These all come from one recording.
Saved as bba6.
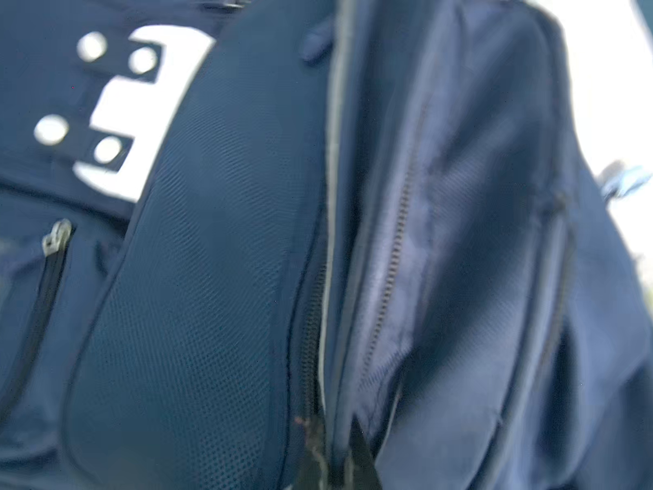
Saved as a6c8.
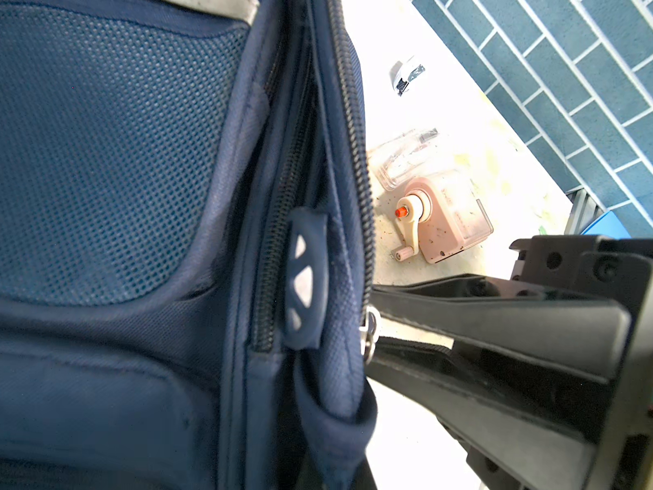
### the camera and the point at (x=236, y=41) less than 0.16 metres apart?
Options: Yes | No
Yes

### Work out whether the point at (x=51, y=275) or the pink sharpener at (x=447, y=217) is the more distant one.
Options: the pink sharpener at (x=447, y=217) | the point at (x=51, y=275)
the pink sharpener at (x=447, y=217)

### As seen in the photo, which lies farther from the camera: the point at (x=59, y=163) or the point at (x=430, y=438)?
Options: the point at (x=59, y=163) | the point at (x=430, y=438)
the point at (x=430, y=438)

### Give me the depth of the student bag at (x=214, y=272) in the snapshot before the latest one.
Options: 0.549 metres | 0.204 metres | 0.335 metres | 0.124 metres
0.124 metres

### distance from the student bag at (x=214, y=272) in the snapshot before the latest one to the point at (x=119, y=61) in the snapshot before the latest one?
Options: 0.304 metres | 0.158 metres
0.158 metres

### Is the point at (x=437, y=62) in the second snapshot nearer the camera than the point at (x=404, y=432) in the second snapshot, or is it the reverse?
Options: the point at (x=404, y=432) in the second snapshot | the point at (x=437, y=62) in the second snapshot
the point at (x=404, y=432) in the second snapshot

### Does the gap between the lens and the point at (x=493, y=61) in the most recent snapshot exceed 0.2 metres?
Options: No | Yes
Yes

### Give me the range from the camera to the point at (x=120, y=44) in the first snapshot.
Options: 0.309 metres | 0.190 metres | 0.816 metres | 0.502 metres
0.190 metres

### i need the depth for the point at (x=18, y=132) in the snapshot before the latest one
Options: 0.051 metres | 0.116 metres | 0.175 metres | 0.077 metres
0.175 metres

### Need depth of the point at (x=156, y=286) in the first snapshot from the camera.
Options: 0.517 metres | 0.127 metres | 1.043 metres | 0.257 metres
0.127 metres

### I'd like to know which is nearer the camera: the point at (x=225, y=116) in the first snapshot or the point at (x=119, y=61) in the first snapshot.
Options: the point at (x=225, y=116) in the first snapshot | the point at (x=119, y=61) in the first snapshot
the point at (x=225, y=116) in the first snapshot

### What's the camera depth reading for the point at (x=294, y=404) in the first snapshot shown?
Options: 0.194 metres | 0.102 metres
0.102 metres

